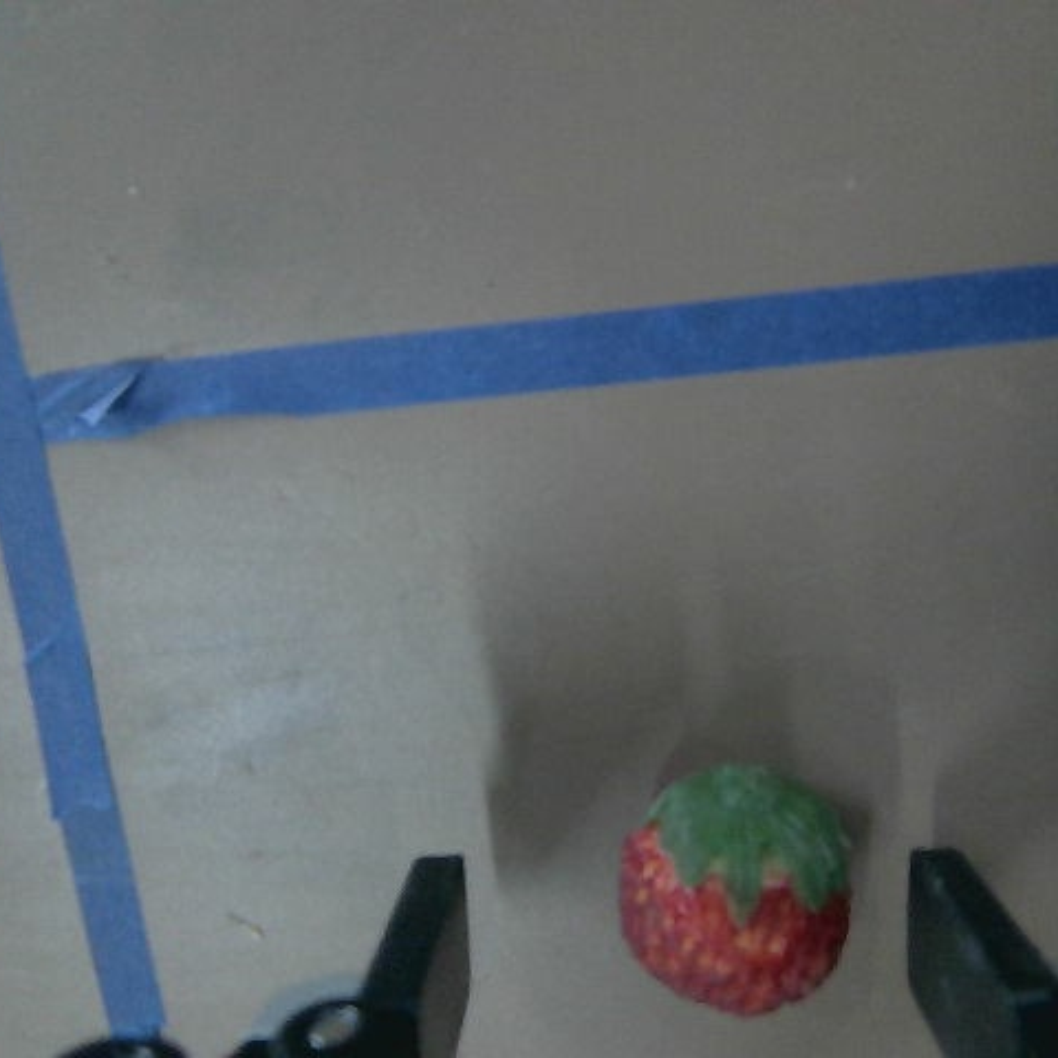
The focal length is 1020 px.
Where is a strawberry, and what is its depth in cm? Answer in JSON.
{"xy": [732, 876], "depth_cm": 13.2}
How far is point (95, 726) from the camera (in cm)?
15.7
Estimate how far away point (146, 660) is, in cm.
15.4
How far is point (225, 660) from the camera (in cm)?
15.4
